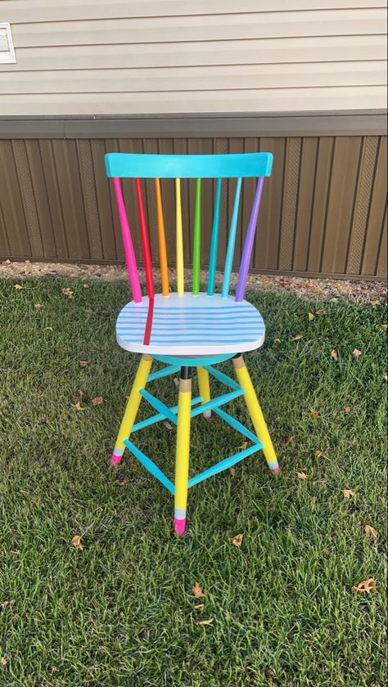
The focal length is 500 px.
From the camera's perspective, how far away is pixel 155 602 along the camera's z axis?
1089 mm

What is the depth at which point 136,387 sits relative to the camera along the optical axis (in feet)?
4.43

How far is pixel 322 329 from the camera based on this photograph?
2.18m

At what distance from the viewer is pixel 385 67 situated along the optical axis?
0.67m

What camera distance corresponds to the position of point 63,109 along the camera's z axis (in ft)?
8.78

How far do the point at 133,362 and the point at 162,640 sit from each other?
3.67ft

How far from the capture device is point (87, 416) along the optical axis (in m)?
1.67

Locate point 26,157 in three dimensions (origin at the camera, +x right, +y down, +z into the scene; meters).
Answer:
(-0.95, -1.06, 2.83)

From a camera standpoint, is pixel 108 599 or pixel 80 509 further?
pixel 80 509

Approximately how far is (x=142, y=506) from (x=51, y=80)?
7.62 feet

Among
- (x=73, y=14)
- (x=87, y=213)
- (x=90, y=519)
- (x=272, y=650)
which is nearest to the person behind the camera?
(x=272, y=650)

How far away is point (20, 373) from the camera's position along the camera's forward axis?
1.90 meters

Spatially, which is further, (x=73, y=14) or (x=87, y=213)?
(x=87, y=213)

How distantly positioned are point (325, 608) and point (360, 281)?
2008mm

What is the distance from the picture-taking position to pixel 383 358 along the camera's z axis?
1973mm

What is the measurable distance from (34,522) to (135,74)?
87.7 inches

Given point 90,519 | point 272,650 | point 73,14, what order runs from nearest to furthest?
point 272,650, point 90,519, point 73,14

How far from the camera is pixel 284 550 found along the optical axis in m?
1.20

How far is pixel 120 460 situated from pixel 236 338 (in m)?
0.57

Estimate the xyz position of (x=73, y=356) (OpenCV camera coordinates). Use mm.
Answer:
(-487, 55, 2010)

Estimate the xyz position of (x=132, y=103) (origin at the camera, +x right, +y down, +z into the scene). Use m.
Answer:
(-0.32, -1.24, 2.58)

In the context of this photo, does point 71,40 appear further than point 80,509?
Yes

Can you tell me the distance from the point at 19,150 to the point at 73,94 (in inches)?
18.3
